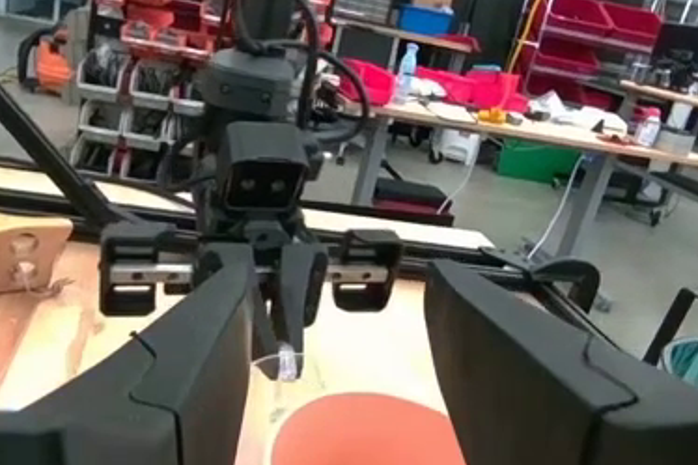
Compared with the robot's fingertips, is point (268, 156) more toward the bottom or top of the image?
Top
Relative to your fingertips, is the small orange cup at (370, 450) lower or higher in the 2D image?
Lower
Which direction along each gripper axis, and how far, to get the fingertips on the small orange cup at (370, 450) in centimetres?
Right: 1.9 cm / down: 9.3 cm / forward: 5.5 cm
